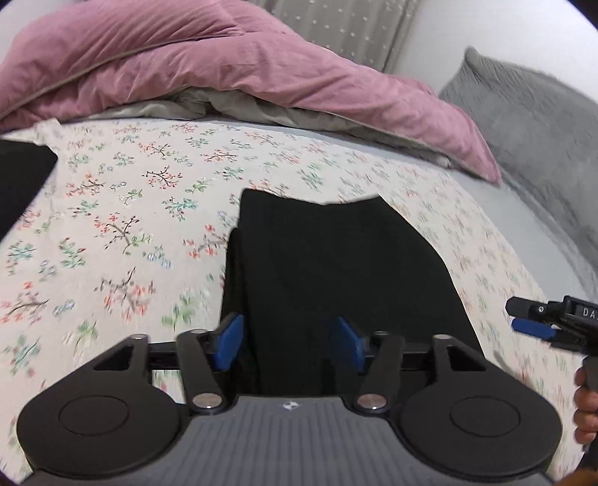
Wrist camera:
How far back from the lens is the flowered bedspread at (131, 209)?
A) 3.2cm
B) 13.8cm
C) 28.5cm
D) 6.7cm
C) 28.5cm

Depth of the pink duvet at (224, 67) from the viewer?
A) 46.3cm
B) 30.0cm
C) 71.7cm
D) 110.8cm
A) 46.3cm

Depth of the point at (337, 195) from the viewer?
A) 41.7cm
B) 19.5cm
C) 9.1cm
A) 41.7cm

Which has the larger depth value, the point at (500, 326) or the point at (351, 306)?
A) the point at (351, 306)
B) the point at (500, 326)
B) the point at (500, 326)

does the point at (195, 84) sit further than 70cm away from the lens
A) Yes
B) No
B) No

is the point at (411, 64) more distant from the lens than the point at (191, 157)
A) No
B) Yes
B) Yes

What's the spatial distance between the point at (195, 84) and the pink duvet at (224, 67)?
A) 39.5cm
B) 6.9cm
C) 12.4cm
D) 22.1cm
B) 6.9cm

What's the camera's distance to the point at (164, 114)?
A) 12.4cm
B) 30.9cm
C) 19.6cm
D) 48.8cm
D) 48.8cm

